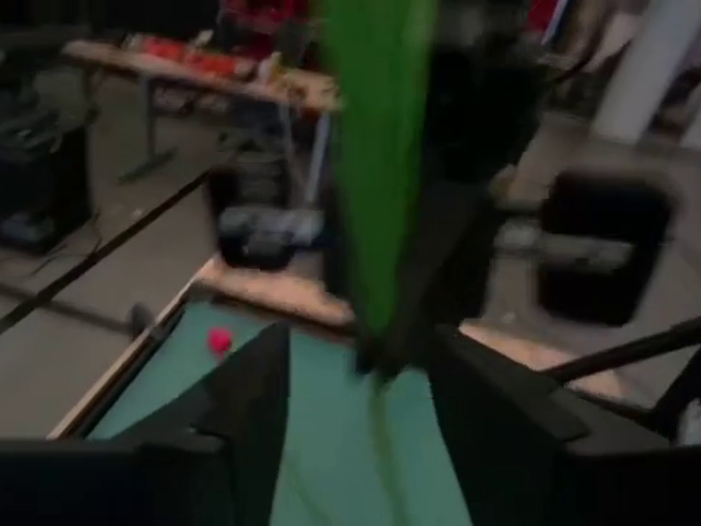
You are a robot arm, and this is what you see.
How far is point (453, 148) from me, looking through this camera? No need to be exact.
0.2 m
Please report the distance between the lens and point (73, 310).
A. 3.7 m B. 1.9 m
B.
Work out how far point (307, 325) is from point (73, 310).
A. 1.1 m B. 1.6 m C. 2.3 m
B.
